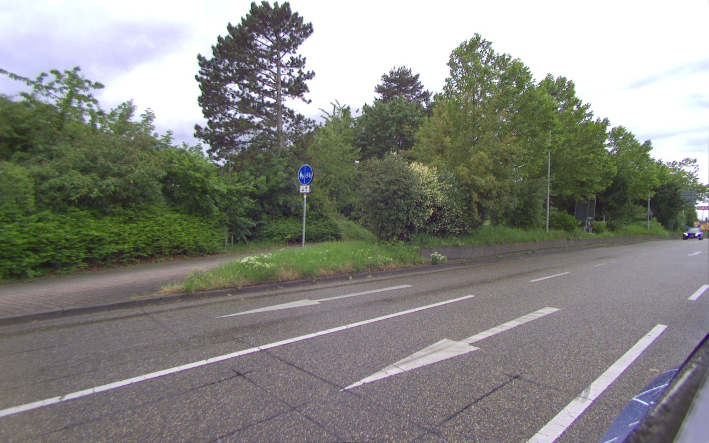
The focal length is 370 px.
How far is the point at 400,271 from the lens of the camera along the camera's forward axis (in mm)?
11332

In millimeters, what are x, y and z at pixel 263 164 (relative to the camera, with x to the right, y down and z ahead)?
(-4610, -2718, 19694)

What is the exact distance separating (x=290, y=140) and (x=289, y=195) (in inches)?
290

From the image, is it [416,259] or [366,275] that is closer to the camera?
[366,275]

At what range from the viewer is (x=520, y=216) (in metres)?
21.2

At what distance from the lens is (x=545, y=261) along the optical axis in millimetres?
14511

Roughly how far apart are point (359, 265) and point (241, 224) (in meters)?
8.92

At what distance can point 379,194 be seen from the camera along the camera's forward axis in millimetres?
12606

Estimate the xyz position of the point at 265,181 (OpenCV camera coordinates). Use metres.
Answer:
(-4.58, -1.89, 19.98)

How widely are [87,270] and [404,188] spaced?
10.0 meters

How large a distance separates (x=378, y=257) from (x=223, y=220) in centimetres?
792

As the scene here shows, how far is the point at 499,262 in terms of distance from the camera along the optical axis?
14.2 metres

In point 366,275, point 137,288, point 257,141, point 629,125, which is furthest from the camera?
point 629,125

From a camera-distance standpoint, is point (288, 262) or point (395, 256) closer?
point (288, 262)

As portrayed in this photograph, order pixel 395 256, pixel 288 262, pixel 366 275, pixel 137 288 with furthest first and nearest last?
pixel 395 256
pixel 366 275
pixel 288 262
pixel 137 288

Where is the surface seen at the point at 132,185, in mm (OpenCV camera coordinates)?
(-7124, -1013, 12007)

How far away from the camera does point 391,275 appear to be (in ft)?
34.4

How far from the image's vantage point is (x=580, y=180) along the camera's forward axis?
89.9ft

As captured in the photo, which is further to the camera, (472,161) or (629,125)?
(629,125)

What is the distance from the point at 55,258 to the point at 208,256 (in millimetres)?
4877

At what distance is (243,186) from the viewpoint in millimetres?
15656

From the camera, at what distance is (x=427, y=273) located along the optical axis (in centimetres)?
1217

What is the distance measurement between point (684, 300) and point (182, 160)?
14.7 metres
